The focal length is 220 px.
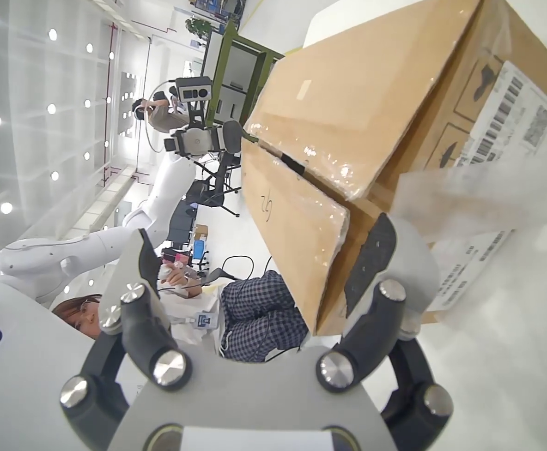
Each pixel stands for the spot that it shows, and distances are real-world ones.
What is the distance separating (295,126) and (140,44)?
6.938 m

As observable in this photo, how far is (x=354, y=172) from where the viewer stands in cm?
13.2

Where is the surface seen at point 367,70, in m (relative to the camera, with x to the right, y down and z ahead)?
(0.064, -0.105, 0.142)

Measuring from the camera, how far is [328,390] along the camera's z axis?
0.055 metres

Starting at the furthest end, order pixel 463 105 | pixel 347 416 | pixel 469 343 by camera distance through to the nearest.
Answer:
pixel 469 343 > pixel 463 105 > pixel 347 416

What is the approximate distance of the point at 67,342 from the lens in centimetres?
33.2

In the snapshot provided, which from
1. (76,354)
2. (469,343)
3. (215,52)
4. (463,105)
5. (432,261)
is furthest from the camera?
(215,52)

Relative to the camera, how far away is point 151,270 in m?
0.097

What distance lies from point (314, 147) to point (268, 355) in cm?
97.0

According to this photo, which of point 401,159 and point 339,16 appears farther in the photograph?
point 339,16

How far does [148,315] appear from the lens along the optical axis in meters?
0.071

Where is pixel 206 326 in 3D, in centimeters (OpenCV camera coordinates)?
(-30.6, 45.1, 98.8)

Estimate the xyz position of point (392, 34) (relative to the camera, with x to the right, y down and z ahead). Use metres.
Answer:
(0.075, -0.120, 0.127)

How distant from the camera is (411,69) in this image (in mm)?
113

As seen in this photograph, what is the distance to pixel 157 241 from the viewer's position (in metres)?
0.642

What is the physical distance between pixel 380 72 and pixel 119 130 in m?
7.207

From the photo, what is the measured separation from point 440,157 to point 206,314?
1.068 metres

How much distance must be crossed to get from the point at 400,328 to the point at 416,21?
15.9 centimetres

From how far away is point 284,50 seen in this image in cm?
218.7

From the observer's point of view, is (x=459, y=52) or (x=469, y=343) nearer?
(x=459, y=52)

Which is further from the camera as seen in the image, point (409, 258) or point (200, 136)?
point (200, 136)

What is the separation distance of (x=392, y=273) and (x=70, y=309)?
116.0 cm

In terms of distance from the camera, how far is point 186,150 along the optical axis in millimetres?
411
